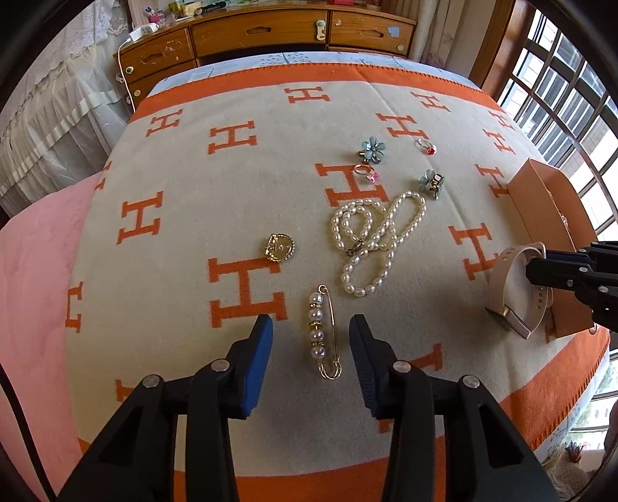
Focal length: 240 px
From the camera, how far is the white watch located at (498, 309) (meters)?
0.123 meters

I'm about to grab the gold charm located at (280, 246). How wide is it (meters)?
0.017 meters

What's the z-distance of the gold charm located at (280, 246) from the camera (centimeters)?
14.6 centimeters

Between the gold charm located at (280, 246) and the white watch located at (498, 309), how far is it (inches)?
6.2 inches

